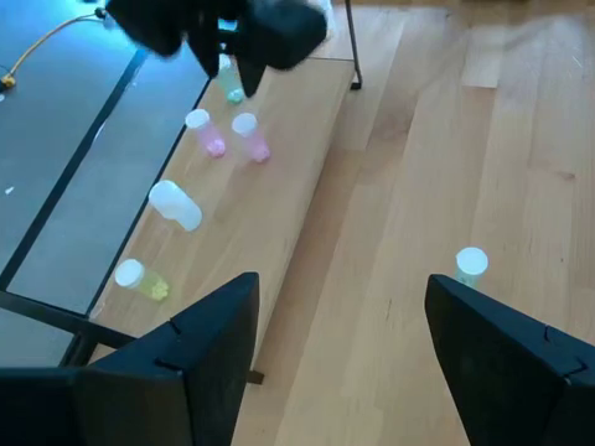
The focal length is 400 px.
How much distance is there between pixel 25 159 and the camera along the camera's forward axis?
1983 millimetres

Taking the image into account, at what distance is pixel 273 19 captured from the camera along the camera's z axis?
296 millimetres

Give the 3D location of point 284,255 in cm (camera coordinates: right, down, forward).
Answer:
(-1.3, 3.4, 41.9)

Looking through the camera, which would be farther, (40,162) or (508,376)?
(40,162)

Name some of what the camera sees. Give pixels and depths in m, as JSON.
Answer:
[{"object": "lone table bottle", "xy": [471, 263], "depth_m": 0.351}]

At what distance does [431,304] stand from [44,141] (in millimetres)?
2341

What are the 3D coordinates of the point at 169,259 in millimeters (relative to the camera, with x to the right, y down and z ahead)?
(-142, 41, 448)

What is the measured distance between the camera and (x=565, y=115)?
18.22 inches

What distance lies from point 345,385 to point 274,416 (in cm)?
7.6

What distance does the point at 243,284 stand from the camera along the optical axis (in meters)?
0.10

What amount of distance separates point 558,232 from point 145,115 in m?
1.89

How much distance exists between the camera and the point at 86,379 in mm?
39

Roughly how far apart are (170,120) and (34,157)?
2.372ft

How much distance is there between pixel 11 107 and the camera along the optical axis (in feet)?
7.20

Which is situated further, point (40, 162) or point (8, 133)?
point (8, 133)

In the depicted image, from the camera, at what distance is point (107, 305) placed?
0.44 meters

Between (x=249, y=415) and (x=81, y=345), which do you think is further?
(x=81, y=345)

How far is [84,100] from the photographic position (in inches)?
82.05
